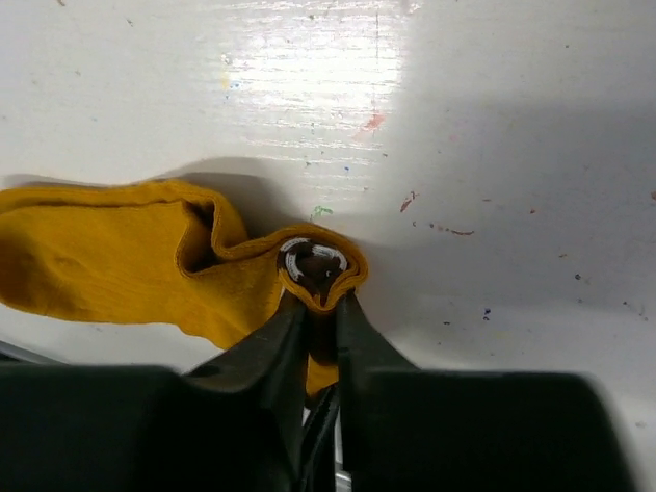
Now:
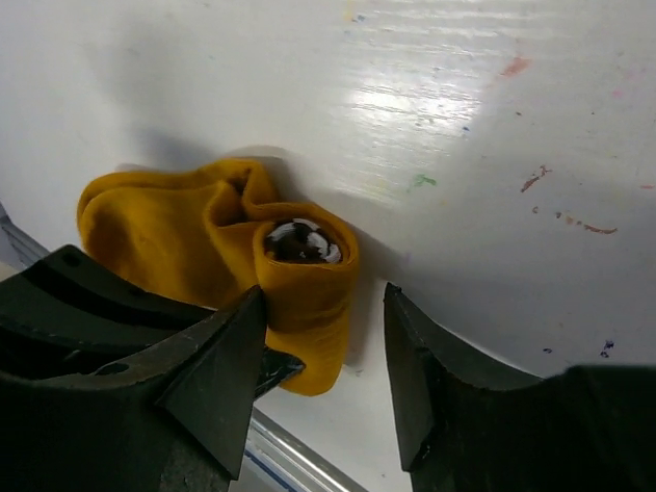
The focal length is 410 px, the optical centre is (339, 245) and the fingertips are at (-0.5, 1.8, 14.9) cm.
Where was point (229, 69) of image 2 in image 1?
[115, 130]
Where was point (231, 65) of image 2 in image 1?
[117, 126]
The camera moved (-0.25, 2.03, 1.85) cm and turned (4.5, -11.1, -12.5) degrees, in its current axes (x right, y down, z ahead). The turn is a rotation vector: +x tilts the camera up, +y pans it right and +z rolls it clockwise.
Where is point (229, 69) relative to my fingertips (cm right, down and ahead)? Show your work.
Same point in image 1: (115, 130)
Lens distortion: small
With the camera's turn undone = (115, 130) rotated by (-4.5, 11.1, 12.5) degrees = (235, 138)
Parallax in y = 138 - 69 = 69 px
Pixels from centre = 138 - 245 = -107 px
Depth = (focal length * move down - pixels from centre * move ahead) / parallax = (410 * 2.03 - (-107) * 1.85) / 69 = (832.3 - (-197.95)) / 69 = 1030.25 / 69 = 14.9 cm
Right of the camera = (x - centre x) * depth / focal length = (229 - 339) * 14.9 / 410 = -4.0 cm
Down from the camera = (y - centre y) * depth / focal length = (69 - 245) * 14.9 / 410 = -6.4 cm
From the fingertips = (right, down, depth) - fingertips = (-4.0, -6.4, 14.9) - (-0.5, 1.8, 14.9) = (-3.5, -8.2, 0.0) cm
Would closing now pinch that exact spot? no
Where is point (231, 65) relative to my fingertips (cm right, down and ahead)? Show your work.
Same point in image 1: (117, 126)
Lens distortion: small
With the camera's turn undone = (117, 126) rotated by (-4.5, 11.1, 12.5) degrees = (238, 135)
Parallax in y = 135 - 65 = 70 px
Pixels from centre = 135 - 245 = -110 px
Depth = (focal length * move down - pixels from centre * move ahead) / parallax = (410 * 2.03 - (-110) * 1.85) / 70 = (832.3 - (-203.5)) / 70 = 1035.8 / 70 = 14.8 cm
Right of the camera = (x - centre x) * depth / focal length = (231 - 339) * 14.8 / 410 = -3.9 cm
Down from the camera = (y - centre y) * depth / focal length = (65 - 245) * 14.8 / 410 = -6.5 cm
From the fingertips = (right, down, depth) - fingertips = (-3.9, -6.5, 14.8) - (-0.5, 1.8, 14.9) = (-3.4, -8.3, -0.1) cm
Would closing now pinch that exact spot? no
